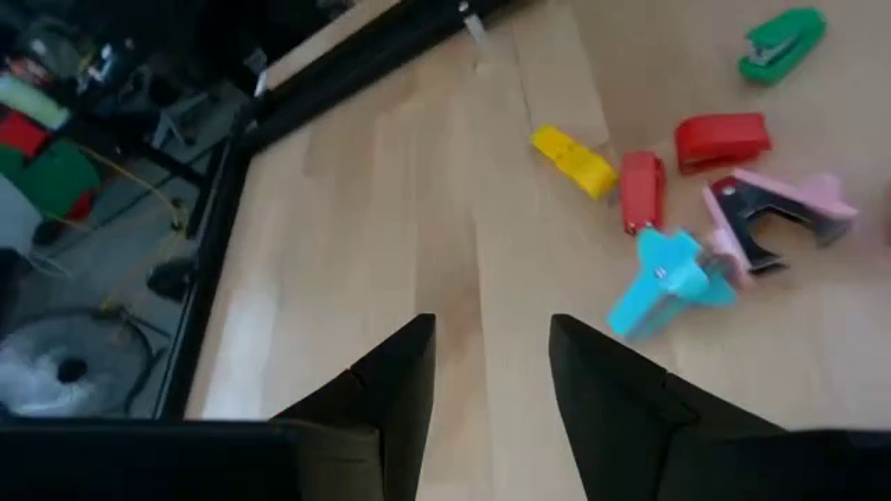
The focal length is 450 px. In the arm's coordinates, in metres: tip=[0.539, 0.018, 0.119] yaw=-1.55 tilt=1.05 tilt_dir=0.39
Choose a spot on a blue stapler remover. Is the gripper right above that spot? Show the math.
Blue stapler remover: pixel (682, 276)
Spot straight below the gripper: (626, 433)
Gap right in the image ≈ 0.042 m
Gap up in the image ≈ 0.045 m
Image right, in the arm's axes = (cos(yaw), sin(yaw)) = (cos(-1.55), sin(-1.55)) = (0.021, -1.000)
Image up, in the arm's axes = (-sin(yaw), cos(yaw)) = (1.000, 0.021)
Move = gap right · image right + gap up · image up = 0.042 · (0.021, -1.000) + 0.045 · (1.000, 0.021) = (0.046, -0.041) m
Goal = tip + move = (0.539, 0.018) + (0.046, -0.041) = (0.585, -0.023) m
Distance to move = √(0.046² + (-0.041)²) = 0.062 m
Lined up (within 0.02 m)? 0.062 ≥ 0.02, so no
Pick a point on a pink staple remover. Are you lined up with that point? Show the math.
Pink staple remover: pixel (746, 195)
Spot straight below the gripper: (626, 433)
Gap right in the image ≈ 0.077 m
Gap up in the image ≈ 0.087 m
Image right, in the arm's axes = (cos(yaw), sin(yaw)) = (cos(-1.55), sin(-1.55)) = (0.021, -1.000)
Image up, in the arm's axes = (-sin(yaw), cos(yaw)) = (1.000, 0.021)
Move = gap right · image right + gap up · image up = 0.077 · (0.021, -1.000) + 0.087 · (1.000, 0.021) = (0.089, -0.075) m
Goal = tip + move = (0.539, 0.018) + (0.089, -0.075) = (0.628, -0.057) m
Distance to move = √(0.089² + (-0.075)²) = 0.116 m
Lined up (within 0.02 m)? 0.116 ≥ 0.02, so no
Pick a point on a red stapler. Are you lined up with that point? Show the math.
Red stapler: pixel (719, 139)
Spot straight below the gripper: (626, 433)
Gap right in the image ≈ 0.075 m
Gap up in the image ≈ 0.116 m
Image right, in the arm's axes = (cos(yaw), sin(yaw)) = (cos(-1.55), sin(-1.55)) = (0.021, -1.000)
Image up, in the arm's axes = (-sin(yaw), cos(yaw)) = (1.000, 0.021)
Move = gap right · image right + gap up · image up = 0.075 · (0.021, -1.000) + 0.116 · (1.000, 0.021) = (0.118, -0.073) m
Goal = tip + move = (0.539, 0.018) + (0.118, -0.073) = (0.657, -0.055) m
Distance to move = √(0.118² + (-0.073)²) = 0.139 m
Lined up (within 0.02 m)? 0.139 ≥ 0.02, so no
